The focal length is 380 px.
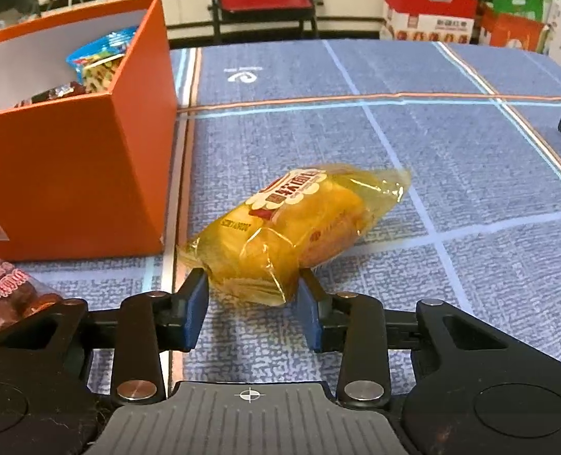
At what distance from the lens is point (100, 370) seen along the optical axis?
0.143 meters

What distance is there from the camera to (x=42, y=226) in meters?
0.180

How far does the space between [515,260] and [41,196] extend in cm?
26.8

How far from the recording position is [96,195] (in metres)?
0.171

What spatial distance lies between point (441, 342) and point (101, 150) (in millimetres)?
148

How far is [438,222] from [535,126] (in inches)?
7.64

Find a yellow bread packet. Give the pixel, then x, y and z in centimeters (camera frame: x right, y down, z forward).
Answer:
[298,220], at (0.7, -0.3, 14.3)

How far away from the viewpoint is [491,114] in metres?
0.318

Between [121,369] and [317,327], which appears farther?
[317,327]

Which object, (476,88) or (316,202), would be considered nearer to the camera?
(316,202)

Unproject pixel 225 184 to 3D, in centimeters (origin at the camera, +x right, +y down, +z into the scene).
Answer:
(-3.6, -2.8, 25.1)

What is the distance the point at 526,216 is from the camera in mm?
231

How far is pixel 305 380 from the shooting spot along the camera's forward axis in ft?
0.541

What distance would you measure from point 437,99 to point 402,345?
1.008 ft

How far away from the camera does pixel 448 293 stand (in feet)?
0.636

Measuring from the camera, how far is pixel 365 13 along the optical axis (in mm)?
1290

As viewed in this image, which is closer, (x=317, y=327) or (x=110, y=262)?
(x=317, y=327)

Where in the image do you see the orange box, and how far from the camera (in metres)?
(14, 173), 0.151 metres

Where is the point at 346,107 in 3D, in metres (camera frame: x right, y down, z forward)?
(0.057, -0.101, 0.316)
